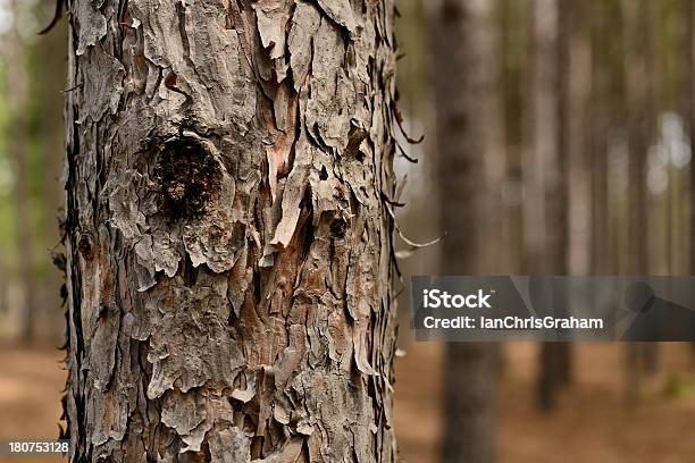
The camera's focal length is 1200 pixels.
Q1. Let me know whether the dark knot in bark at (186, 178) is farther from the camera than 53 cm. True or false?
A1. True.

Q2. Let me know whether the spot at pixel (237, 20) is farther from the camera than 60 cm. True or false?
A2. True.

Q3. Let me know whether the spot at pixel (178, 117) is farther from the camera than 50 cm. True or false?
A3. True.

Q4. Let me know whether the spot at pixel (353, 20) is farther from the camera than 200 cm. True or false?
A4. False.

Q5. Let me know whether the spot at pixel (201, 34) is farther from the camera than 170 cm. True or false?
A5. False.

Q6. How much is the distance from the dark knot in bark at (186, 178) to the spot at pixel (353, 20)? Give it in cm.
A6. 18.2 cm.

